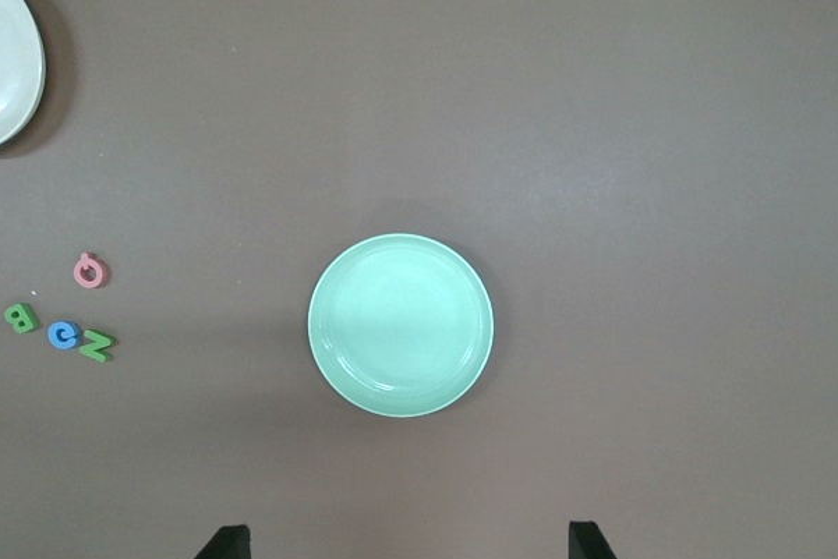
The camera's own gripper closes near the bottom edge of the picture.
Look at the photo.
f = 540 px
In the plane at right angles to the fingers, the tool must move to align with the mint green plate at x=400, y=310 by 1.3 inches left and 1.5 inches up.
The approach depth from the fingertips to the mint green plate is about 17.2 inches.
